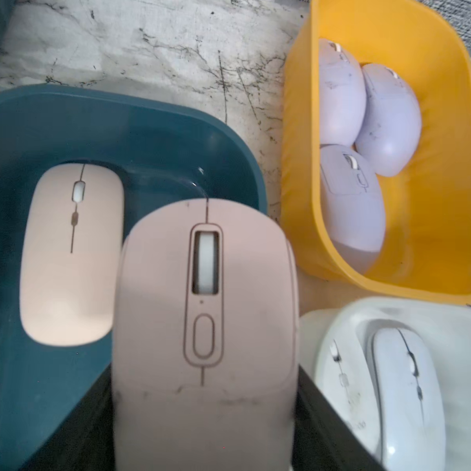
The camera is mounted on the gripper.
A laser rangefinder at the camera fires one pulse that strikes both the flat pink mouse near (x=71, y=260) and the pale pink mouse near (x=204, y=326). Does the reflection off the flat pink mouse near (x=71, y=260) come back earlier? no
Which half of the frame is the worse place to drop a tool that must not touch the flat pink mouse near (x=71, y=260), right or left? left
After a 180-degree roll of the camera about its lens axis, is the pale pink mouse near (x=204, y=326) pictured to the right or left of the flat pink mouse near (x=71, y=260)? left
